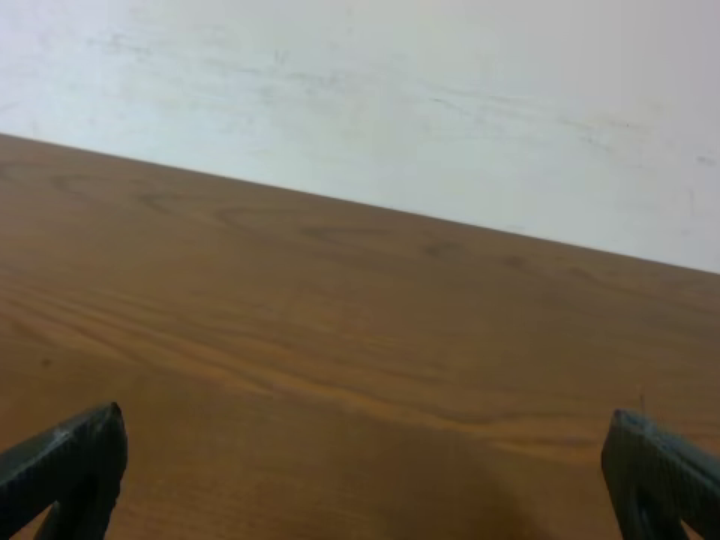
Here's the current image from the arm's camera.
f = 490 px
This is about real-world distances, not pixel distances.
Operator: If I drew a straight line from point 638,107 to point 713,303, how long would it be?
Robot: 22.8 centimeters
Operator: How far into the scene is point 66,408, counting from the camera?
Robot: 29.5 centimeters
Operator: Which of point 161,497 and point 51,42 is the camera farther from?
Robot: point 51,42
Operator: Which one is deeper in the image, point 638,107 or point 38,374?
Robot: point 638,107
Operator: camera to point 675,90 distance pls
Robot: 47.6 centimeters
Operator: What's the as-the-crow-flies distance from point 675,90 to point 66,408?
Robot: 58.7 centimeters
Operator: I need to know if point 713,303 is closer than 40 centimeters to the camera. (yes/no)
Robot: no
